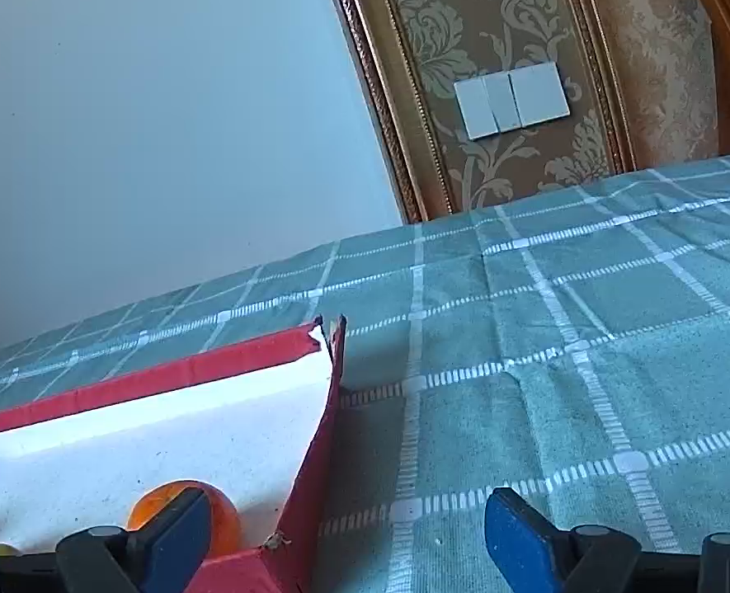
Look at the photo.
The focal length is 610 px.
**Estimate how far from the lens point (51, 489) is.
[A] 64.5 centimetres [B] 32.2 centimetres**
[B] 32.2 centimetres

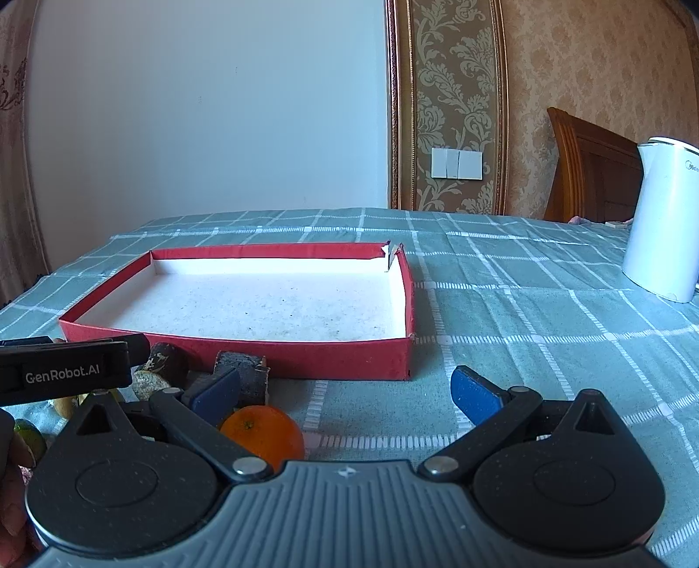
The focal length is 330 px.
**Estimate how far from the lens point (179, 411) is.
[A] 7.5 centimetres [B] 3.8 centimetres**
[A] 7.5 centimetres

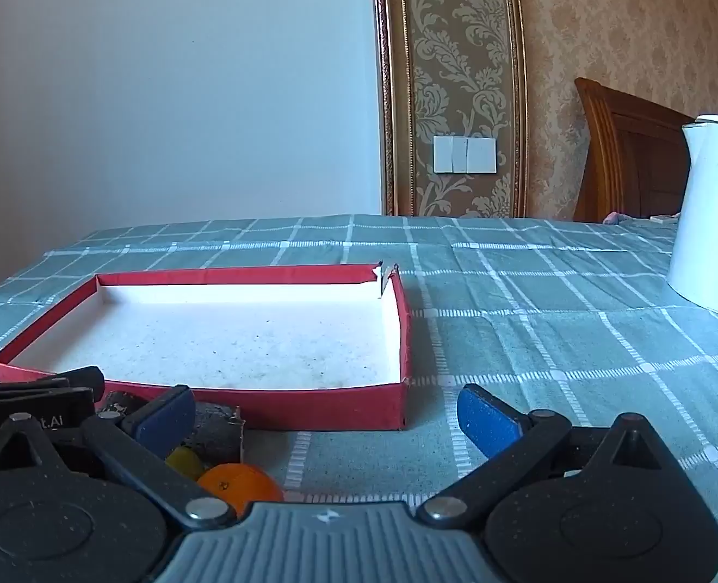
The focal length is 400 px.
**Estimate how far from the lens point (156, 29) is.
[A] 42.1 centimetres [B] 73.0 centimetres [C] 24.3 centimetres**
[B] 73.0 centimetres

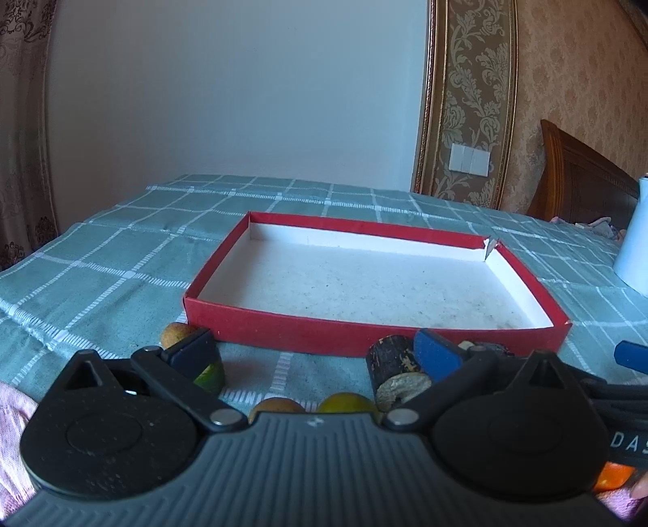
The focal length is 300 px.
**Estimate how far from the lens point (202, 121) is.
[A] 78.3 centimetres [B] 116.1 centimetres [C] 172.2 centimetres**
[A] 78.3 centimetres

